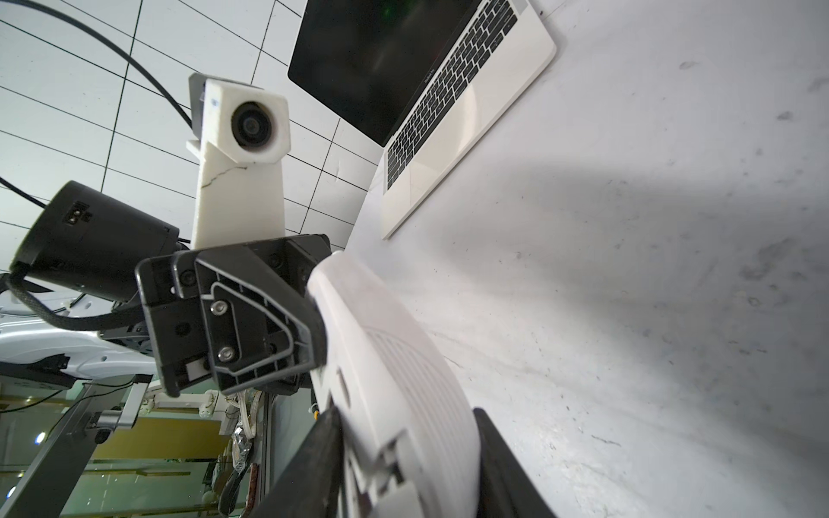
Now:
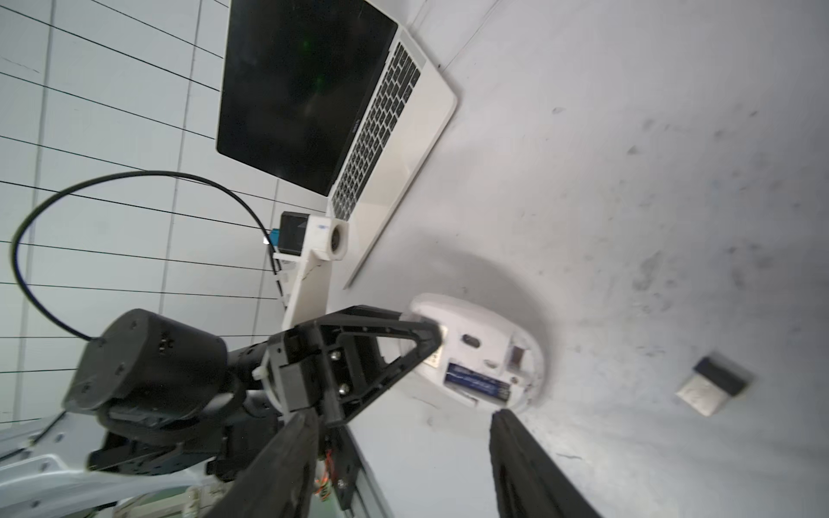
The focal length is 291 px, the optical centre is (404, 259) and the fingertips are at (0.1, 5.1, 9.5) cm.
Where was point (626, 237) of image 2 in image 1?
[745, 217]
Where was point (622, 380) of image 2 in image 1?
[696, 374]
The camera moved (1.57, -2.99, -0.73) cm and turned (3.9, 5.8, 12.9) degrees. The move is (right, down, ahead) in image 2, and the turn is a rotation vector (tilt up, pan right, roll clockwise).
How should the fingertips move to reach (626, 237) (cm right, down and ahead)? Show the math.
Match in image 1: (745, 217)
Lens distortion: small
With the camera's turn undone = (745, 217) rotated by (-3.9, -5.8, -12.9) degrees = (665, 177)
Shift in y = 177 - 237 = -60 px
Pixels from centre = 177 - 259 = -82 px
Depth = (focal length * move down - pixels from centre * move ahead) / shift = (291 * (-2.99) - (-82) * (-0.73)) / (-60) = (-870.09 - 59.86) / (-60) = -929.95 / (-60) = 15.5 cm
Right of the camera = (x - centre x) * depth / focal length = (626 - 404) * 15.5 / 291 = 11.8 cm
Down from the camera = (y - centre y) * depth / focal length = (237 - 259) * 15.5 / 291 = -1.2 cm
From the fingertips = (right, down, depth) - fingertips = (11.8, -1.2, 15.5) - (0.1, 5.1, 9.5) = (11.7, -6.3, 6.0) cm
Would the fingertips close on that exact spot? no
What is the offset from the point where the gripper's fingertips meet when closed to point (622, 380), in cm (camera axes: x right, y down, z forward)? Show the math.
Match in image 1: (696, 374)
Lens distortion: small
With the camera's turn undone = (696, 374) rotated by (-3.9, -5.8, -12.9) degrees = (666, 325)
Shift in y = 325 - 380 = -55 px
Pixels from centre = 325 - 259 = 66 px
Depth = (focal length * move down - pixels from centre * move ahead) / shift = (291 * (-2.99) - 66 * (-0.73)) / (-55) = (-870.09 - (-48.18)) / (-55) = -821.91 / (-55) = 14.9 cm
Right of the camera ≈ 11.2 cm
Down from the camera ≈ 5.8 cm
From the fingertips = (right, down, depth) - fingertips = (11.2, 5.8, 14.9) - (0.1, 5.1, 9.5) = (11.1, 0.7, 5.4) cm
Would the fingertips close on that exact spot? no
